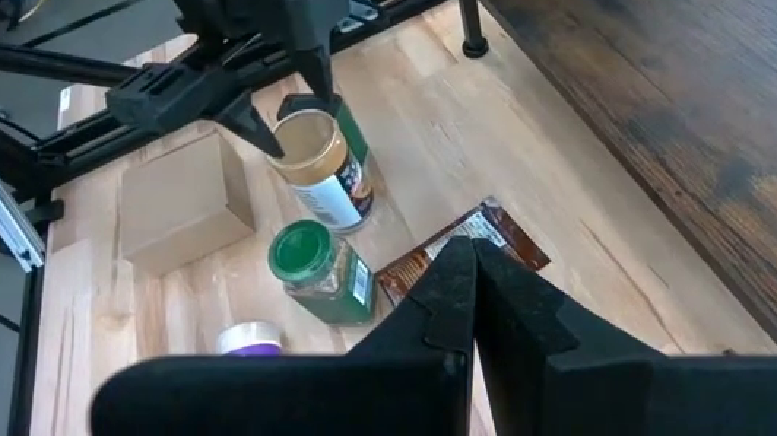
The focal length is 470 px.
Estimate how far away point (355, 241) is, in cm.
43.3
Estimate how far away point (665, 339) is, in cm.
33.5
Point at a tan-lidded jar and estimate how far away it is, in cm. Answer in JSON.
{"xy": [320, 168], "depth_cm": 35.3}
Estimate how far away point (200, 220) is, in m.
0.421
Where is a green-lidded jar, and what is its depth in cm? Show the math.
Pixel: (323, 273)
Edges: (299, 302), (353, 249)
Size in the image = √((353 − 299)² + (302 − 249)²) = 76 px
Real size ≈ 5.1 cm
Distance from the camera = focal length × real size / size in the image = 470 × 5.1 / 76 = 31.5 cm
